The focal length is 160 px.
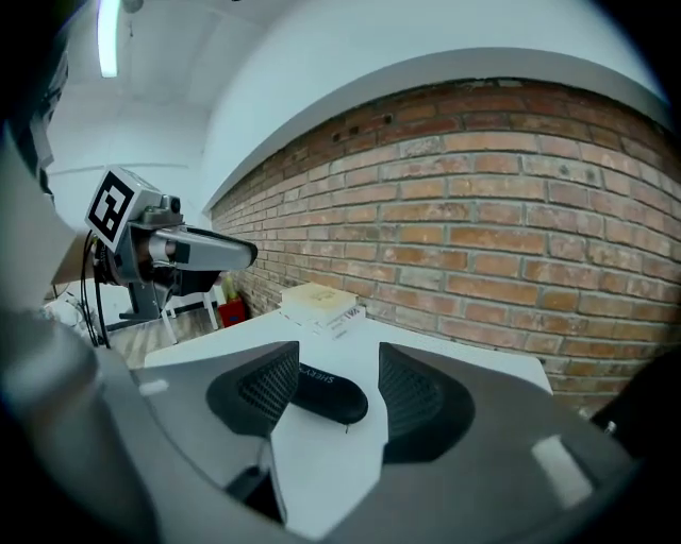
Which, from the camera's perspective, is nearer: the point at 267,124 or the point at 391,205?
the point at 391,205

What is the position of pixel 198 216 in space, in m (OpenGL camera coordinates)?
(-2.033, 0.735, -1.816)

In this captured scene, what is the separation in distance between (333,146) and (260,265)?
0.794 meters

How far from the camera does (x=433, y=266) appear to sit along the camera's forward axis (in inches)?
14.72

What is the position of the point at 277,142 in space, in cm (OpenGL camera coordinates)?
(-27.0, 53.5, -56.4)

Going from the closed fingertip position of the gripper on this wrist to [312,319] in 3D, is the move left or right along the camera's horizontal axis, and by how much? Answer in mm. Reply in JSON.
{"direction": "left", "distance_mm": 71}

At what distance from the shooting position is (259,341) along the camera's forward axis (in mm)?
385

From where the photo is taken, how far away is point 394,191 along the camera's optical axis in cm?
40.5

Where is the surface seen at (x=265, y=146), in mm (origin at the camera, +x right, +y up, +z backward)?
(-328, 534, -572)

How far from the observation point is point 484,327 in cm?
30.6

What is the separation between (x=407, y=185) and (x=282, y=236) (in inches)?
23.55

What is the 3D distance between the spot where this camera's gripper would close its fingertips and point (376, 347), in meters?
0.316

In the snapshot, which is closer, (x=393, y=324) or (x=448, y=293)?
(x=448, y=293)

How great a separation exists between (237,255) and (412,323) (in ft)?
1.487

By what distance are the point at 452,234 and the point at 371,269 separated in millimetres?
244

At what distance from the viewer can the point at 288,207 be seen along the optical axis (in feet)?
2.295

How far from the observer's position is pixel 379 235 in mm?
454

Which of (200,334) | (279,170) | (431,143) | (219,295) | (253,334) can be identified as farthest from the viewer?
(200,334)

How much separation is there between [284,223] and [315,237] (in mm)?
226

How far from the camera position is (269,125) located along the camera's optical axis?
49.1 cm

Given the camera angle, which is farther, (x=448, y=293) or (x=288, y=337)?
(x=288, y=337)

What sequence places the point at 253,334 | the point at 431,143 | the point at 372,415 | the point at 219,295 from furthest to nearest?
1. the point at 219,295
2. the point at 253,334
3. the point at 431,143
4. the point at 372,415

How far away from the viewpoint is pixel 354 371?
29.9cm

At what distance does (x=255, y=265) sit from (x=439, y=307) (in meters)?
1.049

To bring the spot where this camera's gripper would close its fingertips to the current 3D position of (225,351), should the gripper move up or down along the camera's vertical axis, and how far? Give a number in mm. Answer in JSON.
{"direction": "down", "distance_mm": 160}

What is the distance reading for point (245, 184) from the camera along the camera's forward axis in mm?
999

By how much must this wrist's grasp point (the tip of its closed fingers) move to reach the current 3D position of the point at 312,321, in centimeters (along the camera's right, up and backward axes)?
(-7.1, -10.0, -33.0)
